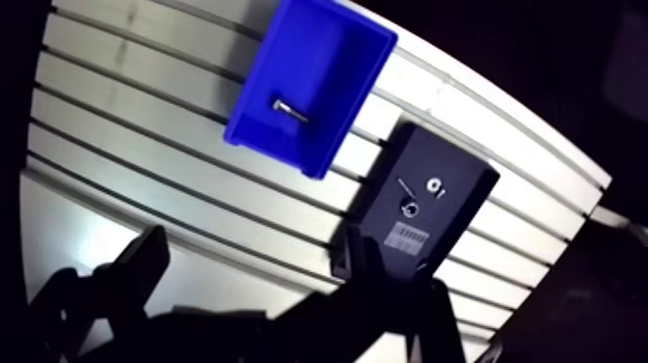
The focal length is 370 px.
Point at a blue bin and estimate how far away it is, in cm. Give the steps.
Pixel: (327, 46)
Edges: (255, 59), (359, 109)
Span in the image = √((359 − 255)² + (109 − 59)²) = 115 px
True span ≈ 10.1 cm
Distance from the camera = focal length × true span ÷ span in the image = 370 × 10.1 ÷ 115 = 32.5 cm
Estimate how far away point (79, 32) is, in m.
0.33
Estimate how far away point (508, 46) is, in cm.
111.9
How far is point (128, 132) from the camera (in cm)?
39.2
